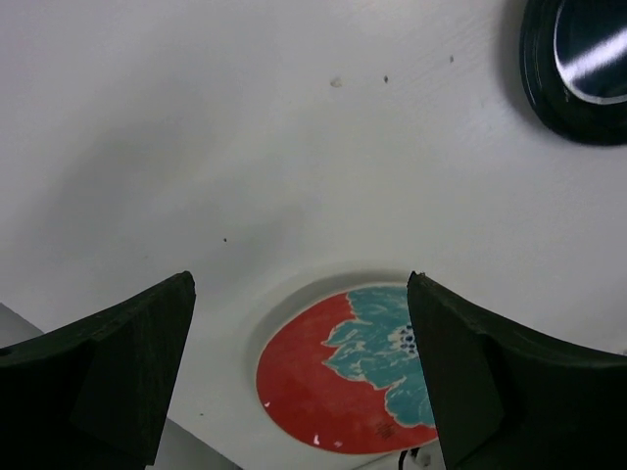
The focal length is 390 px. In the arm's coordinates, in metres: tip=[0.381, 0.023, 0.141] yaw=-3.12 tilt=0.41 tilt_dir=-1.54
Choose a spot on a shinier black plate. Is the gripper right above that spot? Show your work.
Shinier black plate: pixel (573, 39)
Spot straight below the gripper: (306, 177)
Error right in the picture: about 0.161 m
Error up in the picture: about 0.087 m
Picture right, in the arm's axes = (cos(yaw), sin(yaw)) = (cos(-3.12), sin(-3.12)) = (-1.000, -0.022)
Picture up, in the arm's axes = (-sin(yaw), cos(yaw)) = (0.022, -1.000)
Move = error right * picture right + error up * picture up = 0.161 * (-1.000, -0.022) + 0.087 * (0.022, -1.000) = (-0.159, -0.091) m
Goal = tip + move = (0.381, 0.023) + (-0.159, -0.091) = (0.222, -0.068) m
Distance to move = sqrt((-0.159)^2 + (-0.091)^2) = 0.183 m
Lined up (within 0.02 m)? 0.183 >= 0.02, so no
